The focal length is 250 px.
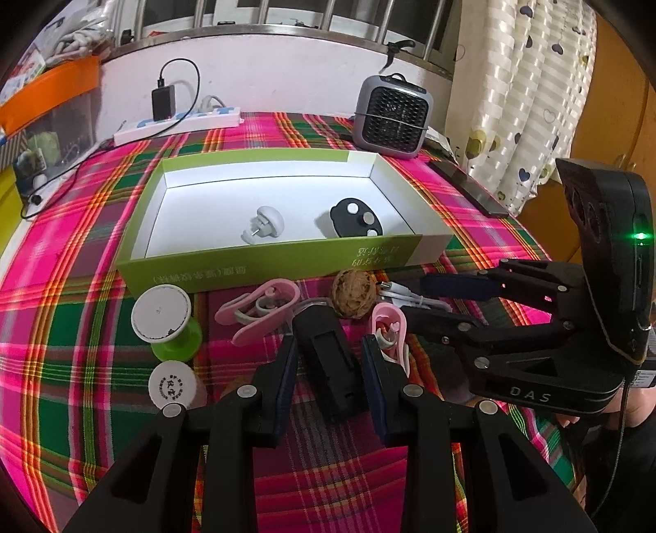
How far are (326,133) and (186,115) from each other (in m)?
0.263

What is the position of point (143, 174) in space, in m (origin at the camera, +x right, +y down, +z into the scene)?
(-0.233, -0.131, 0.236)

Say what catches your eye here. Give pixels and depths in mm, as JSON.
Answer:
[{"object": "black block", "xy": [328, 361], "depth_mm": 118}, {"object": "green box", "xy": [263, 269], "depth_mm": 150}]

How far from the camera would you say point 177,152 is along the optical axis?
28.2 cm

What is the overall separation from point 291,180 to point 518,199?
0.927m

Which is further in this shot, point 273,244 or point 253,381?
point 273,244

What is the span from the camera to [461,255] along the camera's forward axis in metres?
0.232

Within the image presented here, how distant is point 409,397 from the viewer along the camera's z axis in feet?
0.240

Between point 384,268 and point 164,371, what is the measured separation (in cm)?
16.3

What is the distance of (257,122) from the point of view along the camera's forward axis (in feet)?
1.334

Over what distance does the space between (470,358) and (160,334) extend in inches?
5.68

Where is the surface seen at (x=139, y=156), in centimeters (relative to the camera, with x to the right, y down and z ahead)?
(-28.4, -18.4, 26.8)

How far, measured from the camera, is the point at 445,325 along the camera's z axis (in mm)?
129

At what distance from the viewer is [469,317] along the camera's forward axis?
124 mm

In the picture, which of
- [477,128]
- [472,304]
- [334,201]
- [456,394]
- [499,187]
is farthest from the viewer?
[499,187]

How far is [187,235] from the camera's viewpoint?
0.178 m

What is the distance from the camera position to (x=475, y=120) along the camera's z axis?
0.391 metres

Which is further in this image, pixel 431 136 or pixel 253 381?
pixel 431 136
